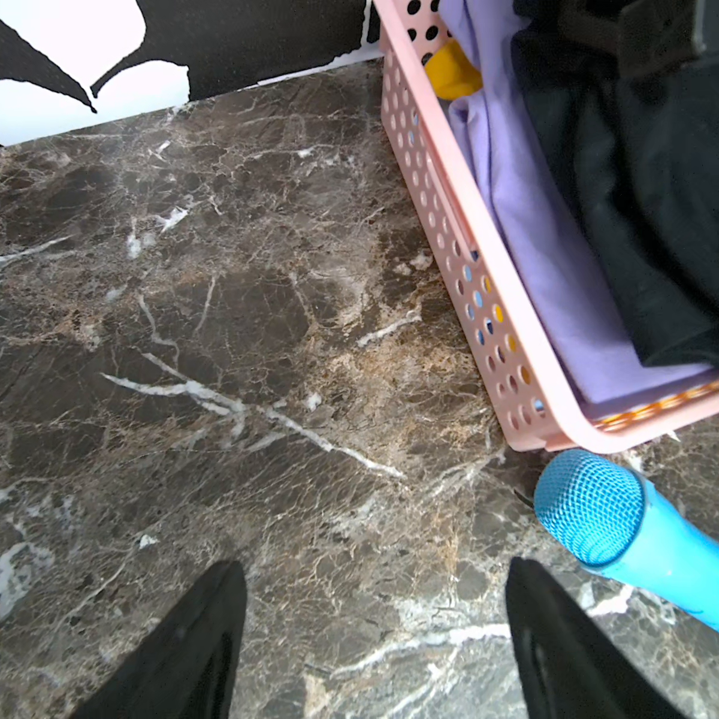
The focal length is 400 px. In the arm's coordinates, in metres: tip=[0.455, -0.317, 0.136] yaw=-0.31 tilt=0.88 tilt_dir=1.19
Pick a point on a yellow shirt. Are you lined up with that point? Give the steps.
Yellow shirt: pixel (455, 73)
Where the gripper would land if it went straight down: (354, 555)
Offset right in the picture ≈ 0.056 m
Offset up in the picture ≈ 0.257 m
Picture right, in the arm's axes = (cos(yaw), sin(yaw)) = (cos(-0.31), sin(-0.31)) = (0.952, -0.305)
Picture up, in the arm's axes = (-sin(yaw), cos(yaw)) = (0.305, 0.952)
Move = offset right * picture right + offset up * picture up = 0.056 * (0.952, -0.305) + 0.257 * (0.305, 0.952) = (0.132, 0.228) m
New position = tip + move = (0.455, -0.317) + (0.132, 0.228) = (0.587, -0.089) m
Distance to move = sqrt(0.132^2 + 0.228^2) = 0.263 m
Lined up (within 0.02 m)? 0.263 >= 0.02, so no
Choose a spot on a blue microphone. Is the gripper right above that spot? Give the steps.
Blue microphone: pixel (680, 579)
Where the gripper would land if it went straight down: (354, 555)
Offset right in the picture ≈ 0.141 m
Offset up in the picture ≈ -0.008 m
Picture right, in the arm's axes = (cos(yaw), sin(yaw)) = (cos(-0.31), sin(-0.31)) = (0.952, -0.305)
Picture up, in the arm's axes = (-sin(yaw), cos(yaw)) = (0.305, 0.952)
Move = offset right * picture right + offset up * picture up = 0.141 * (0.952, -0.305) + (-0.008) * (0.305, 0.952) = (0.132, -0.051) m
New position = tip + move = (0.455, -0.317) + (0.132, -0.051) = (0.587, -0.368) m
Distance to move = sqrt(0.132^2 + (-0.051)^2) = 0.142 m
Lined up (within 0.02 m)? 0.142 >= 0.02, so no
